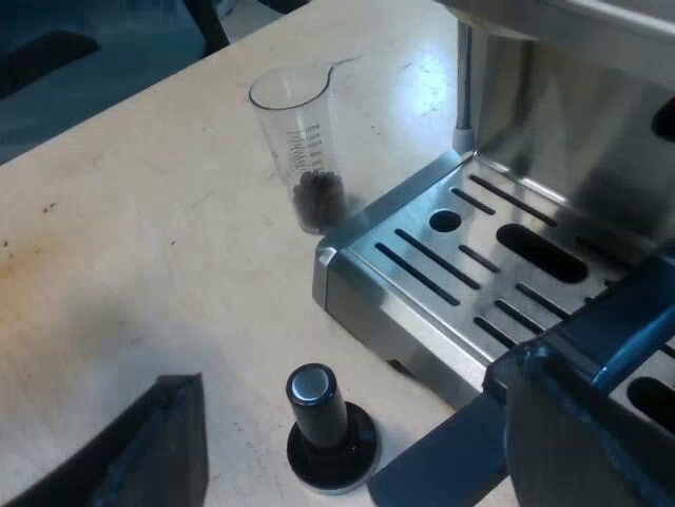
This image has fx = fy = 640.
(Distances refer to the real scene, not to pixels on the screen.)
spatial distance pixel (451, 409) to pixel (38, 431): 250 millimetres
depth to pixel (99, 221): 523 millimetres
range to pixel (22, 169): 591 millimetres
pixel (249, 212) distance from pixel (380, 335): 182 millimetres
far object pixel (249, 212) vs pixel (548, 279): pixel (249, 212)
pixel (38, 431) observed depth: 396 millimetres
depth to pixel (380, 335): 369 millimetres
